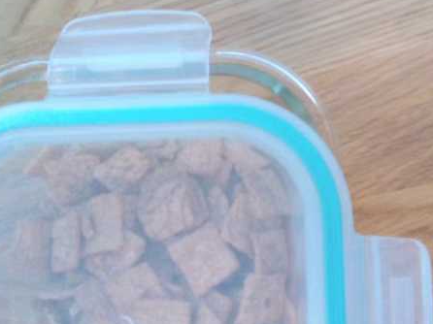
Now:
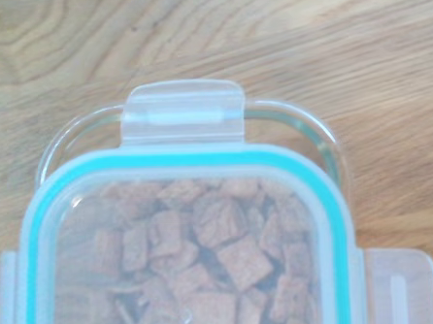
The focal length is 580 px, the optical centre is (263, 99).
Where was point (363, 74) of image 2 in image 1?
[352, 15]
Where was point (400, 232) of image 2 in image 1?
[398, 209]
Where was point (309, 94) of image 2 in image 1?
[285, 42]
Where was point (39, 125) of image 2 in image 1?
out of view
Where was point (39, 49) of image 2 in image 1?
out of view
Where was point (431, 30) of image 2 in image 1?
out of view
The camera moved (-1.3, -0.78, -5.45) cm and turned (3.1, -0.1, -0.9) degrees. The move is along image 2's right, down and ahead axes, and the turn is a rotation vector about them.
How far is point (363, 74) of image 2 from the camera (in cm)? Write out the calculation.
Match in image 1: (352, 15)
Lens distortion: small
With the camera's turn undone = (352, 15) rotated by (-3.1, 0.1, 0.9) degrees = (354, 48)
Parallax in y = 48 - 74 = -26 px
Pixels from centre = 48 - 99 = -51 px
Depth = (focal length * move down - pixels from centre * move ahead) / parallax = (580 * (-0.78) - (-51) * (-5.45)) / (-26) = (-452.4 - 277.95) / (-26) = -730.35 / (-26) = 28.1 cm
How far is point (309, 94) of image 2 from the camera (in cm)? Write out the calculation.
Match in image 1: (285, 42)
Lens distortion: small
With the camera's turn undone = (285, 42) rotated by (-3.1, 0.1, 0.9) degrees = (287, 74)
Parallax in x = 287 - 309 = -22 px
Pixels from centre = 287 - 263 = 24 px
Depth = (focal length * move right - pixels from centre * move ahead) / parallax = (580 * (-1.3) - 24 * (-5.45)) / (-22) = (-754 - (-130.8)) / (-22) = -623.2 / (-22) = 28.3 cm
